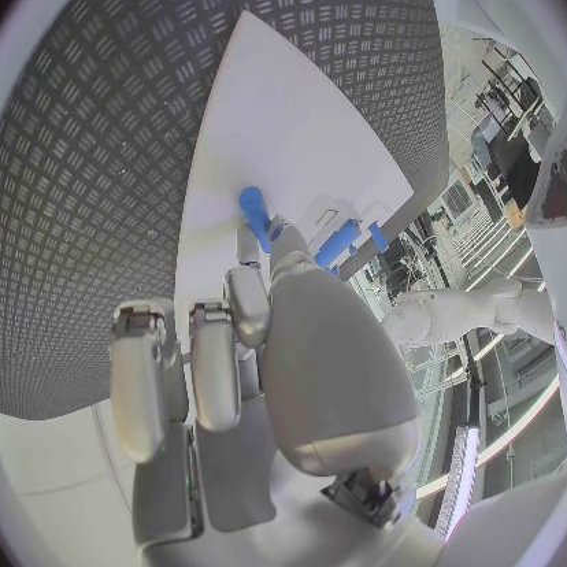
[request] What depth does the camera see the spot at pixel (328, 214) at? In m, please.
[reply] 0.160m
[request] Is the spot at pixel (222, 199) further back in the scene than the spot at pixel (296, 104)? Reply YES or NO.
[reply] YES
[request] Is the spot at pixel (199, 271) less than 0.3m out from the lens? Reply YES or NO.
[reply] YES
[request] Estimate depth: the spot at pixel (221, 229). In m, please.
[reply] 0.126m
[request] Guess how far the spot at pixel (174, 154) is from the lens. In m, please.
[reply] 0.071m
